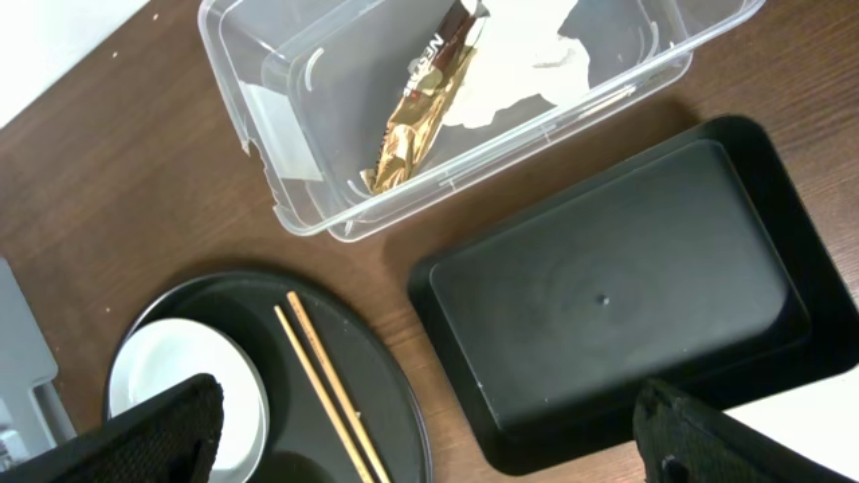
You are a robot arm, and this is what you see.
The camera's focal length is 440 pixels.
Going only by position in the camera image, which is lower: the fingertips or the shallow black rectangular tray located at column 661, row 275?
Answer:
the fingertips
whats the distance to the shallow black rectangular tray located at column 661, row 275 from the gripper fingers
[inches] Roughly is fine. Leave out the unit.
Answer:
12
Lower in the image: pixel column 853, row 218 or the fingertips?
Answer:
the fingertips
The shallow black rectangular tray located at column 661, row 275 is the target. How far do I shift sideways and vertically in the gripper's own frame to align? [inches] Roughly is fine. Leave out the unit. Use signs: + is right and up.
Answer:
[7, -4]
